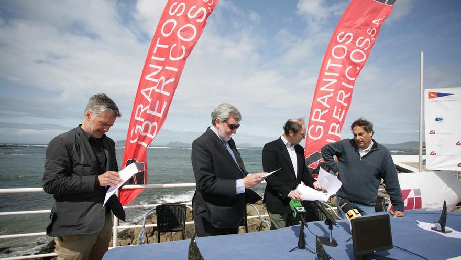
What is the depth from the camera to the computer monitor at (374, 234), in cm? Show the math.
Opposite edges: (366, 216), (366, 259)
Physical span across the view: about 28.6 cm
Span in the image = 259 - 216 = 43 px
Focal length: about 210 px
Distance = focal length * physical span / span in the image = 210 * 28.6 / 43 = 139.7 cm
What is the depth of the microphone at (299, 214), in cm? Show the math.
Opposite edges: (295, 199), (304, 226)
Physical span across the view: about 20.1 cm
Span in the image = sqrt((304 - 295)^2 + (226 - 199)^2) = 28 px
Distance = focal length * physical span / span in the image = 210 * 20.1 / 28 = 150.8 cm
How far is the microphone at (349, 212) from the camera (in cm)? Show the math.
Opposite edges: (343, 199), (354, 218)
Physical span across the view: about 16.8 cm
Span in the image = sqrt((354 - 343)^2 + (218 - 199)^2) = 22 px
Distance = focal length * physical span / span in the image = 210 * 16.8 / 22 = 160.4 cm
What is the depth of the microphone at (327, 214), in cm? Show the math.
Opposite edges: (314, 201), (331, 228)
Physical span across the view: about 22.0 cm
Span in the image = sqrt((331 - 314)^2 + (228 - 201)^2) = 32 px
Distance = focal length * physical span / span in the image = 210 * 22.0 / 32 = 144.4 cm
